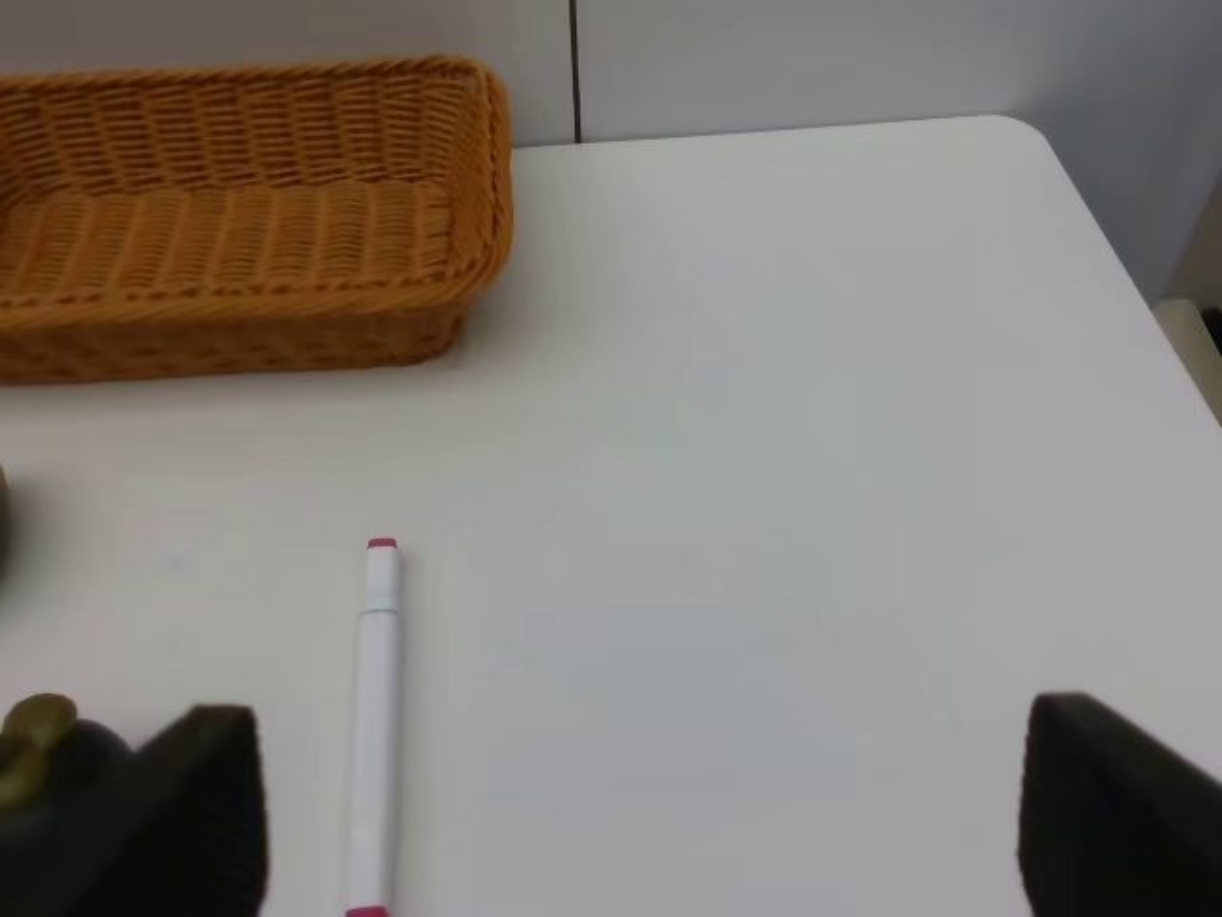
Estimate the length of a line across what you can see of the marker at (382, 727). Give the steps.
Real span ≈ 1.7 cm
Edge pixels: (352, 726), (401, 728)
Span in pixels = √((401 − 352)² + (728 − 726)²) = 49 px
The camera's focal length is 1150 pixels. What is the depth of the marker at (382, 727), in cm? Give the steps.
Depth = focal length × real span ÷ span in pixels = 1150 × 1.7 ÷ 49 = 39.9 cm
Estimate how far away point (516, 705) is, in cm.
42.3
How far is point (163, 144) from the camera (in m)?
0.624
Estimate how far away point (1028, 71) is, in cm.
67.1
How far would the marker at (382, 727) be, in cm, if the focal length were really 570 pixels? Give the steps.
Depth = focal length × real span ÷ span in pixels = 570 × 1.7 ÷ 49 = 19.8 cm
